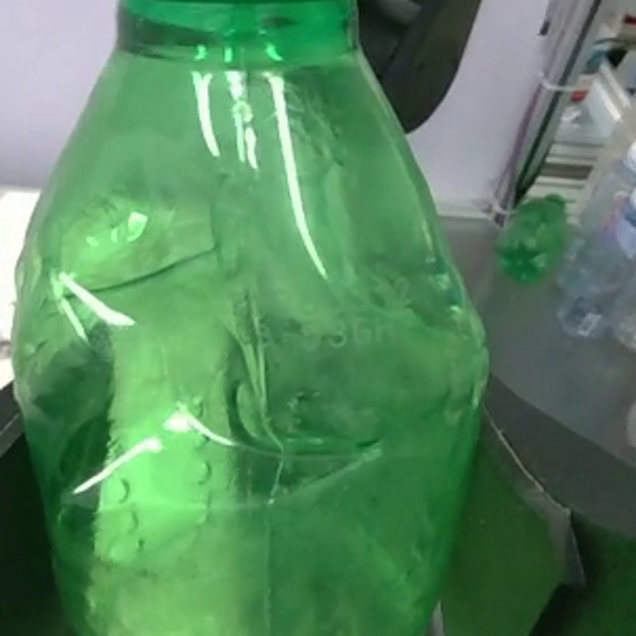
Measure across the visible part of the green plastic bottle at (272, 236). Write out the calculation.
Physical span ≈ 4.7 cm
Edge pixels: (28, 236), (441, 236)
Span in the image = 441 - 28 = 413 px
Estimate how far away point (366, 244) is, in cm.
8.5
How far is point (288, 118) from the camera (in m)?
0.081
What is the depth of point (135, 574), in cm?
8.8
